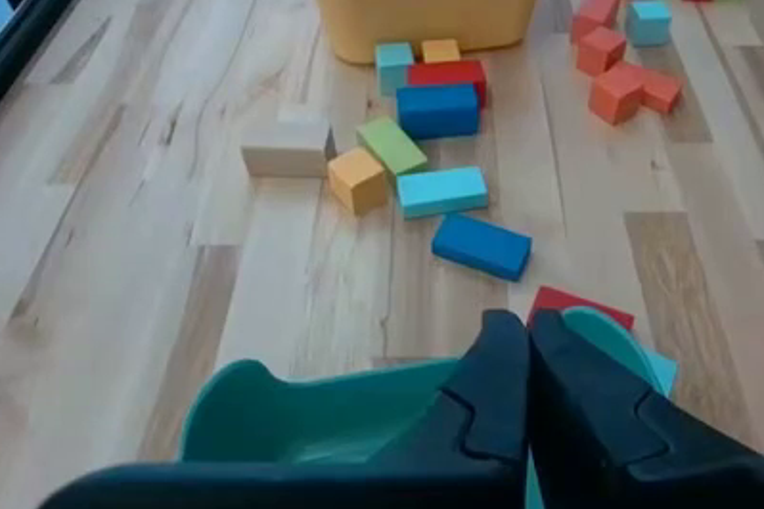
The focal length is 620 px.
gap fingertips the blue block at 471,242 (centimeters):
29.6
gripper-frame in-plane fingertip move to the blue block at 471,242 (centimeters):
0.6 to the left and 8.6 down
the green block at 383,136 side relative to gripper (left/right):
left
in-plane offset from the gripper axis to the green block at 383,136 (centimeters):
7.1 to the left and 3.3 down
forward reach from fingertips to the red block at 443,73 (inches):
16.2
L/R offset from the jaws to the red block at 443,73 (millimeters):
28 to the left
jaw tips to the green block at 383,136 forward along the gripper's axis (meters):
0.367
